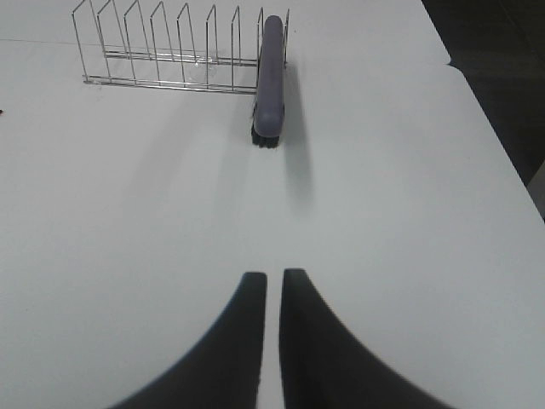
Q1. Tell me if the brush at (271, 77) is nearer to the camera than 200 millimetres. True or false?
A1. false

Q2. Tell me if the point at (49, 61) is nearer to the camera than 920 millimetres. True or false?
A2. true

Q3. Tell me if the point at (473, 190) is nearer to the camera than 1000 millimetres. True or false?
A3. true

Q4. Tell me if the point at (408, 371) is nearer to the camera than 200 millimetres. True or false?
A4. false

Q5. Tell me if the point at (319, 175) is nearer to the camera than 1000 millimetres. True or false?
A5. true

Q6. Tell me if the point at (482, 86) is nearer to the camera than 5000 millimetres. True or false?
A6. true

